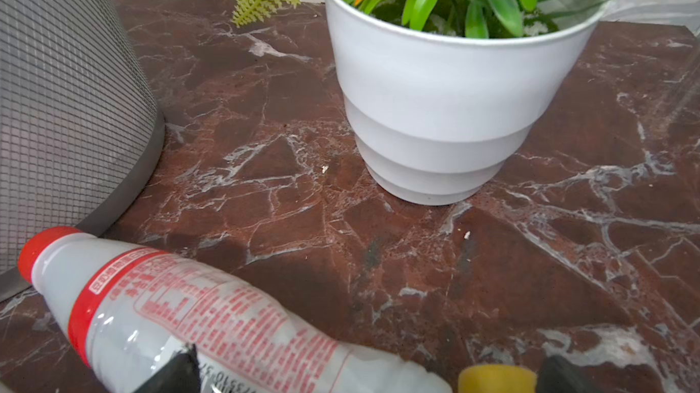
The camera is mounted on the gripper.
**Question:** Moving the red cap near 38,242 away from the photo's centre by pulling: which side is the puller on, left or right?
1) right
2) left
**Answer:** 2)

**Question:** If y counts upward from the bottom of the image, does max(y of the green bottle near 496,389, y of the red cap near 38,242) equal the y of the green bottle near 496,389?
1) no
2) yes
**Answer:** 1)

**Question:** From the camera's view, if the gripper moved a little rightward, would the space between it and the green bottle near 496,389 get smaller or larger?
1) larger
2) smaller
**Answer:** 2)

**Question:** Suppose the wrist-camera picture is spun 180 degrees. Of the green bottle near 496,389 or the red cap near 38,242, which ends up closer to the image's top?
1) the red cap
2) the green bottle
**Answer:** 2)

